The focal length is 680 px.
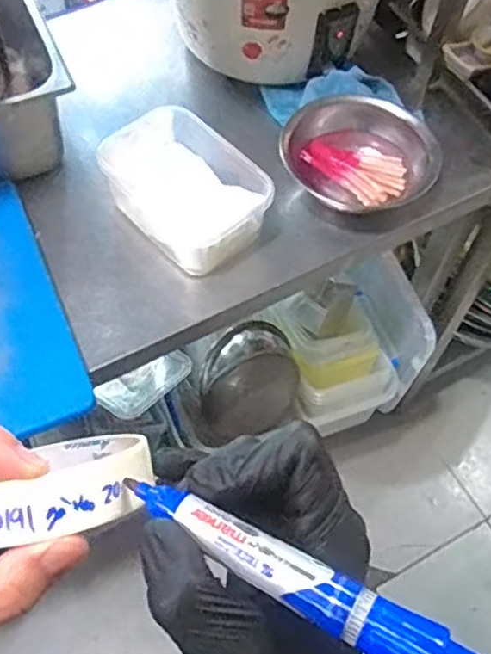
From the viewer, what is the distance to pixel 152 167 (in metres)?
0.849

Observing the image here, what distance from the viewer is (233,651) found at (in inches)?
8.88

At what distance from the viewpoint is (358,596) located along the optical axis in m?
0.225

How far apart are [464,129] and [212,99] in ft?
1.226

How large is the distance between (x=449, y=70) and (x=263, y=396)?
1.873 ft

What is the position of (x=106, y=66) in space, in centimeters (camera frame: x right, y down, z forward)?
(-23.9, -44.7, 115.8)

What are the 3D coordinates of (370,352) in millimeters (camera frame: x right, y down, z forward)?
(225, 46, 1230)

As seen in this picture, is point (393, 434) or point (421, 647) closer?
point (421, 647)

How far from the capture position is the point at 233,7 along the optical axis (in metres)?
0.909

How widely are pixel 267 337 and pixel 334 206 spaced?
382 mm

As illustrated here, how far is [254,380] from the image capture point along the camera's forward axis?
44.47 inches

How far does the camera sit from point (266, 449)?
251mm

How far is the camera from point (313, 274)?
85.6 cm

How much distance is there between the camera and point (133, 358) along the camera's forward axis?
77.7 cm

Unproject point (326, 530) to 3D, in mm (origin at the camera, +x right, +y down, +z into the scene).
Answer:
(29, 74, 248)

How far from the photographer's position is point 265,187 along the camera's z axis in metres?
0.802

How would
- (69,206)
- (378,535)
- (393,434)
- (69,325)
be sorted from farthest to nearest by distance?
1. (393,434)
2. (378,535)
3. (69,206)
4. (69,325)

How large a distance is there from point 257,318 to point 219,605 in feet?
3.318

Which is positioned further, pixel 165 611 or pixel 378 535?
pixel 378 535

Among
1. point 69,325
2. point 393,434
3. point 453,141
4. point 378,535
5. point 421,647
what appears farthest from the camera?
point 393,434

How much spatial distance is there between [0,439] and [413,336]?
1.110 m

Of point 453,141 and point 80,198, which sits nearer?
point 80,198

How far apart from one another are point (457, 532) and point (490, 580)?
11.3 cm
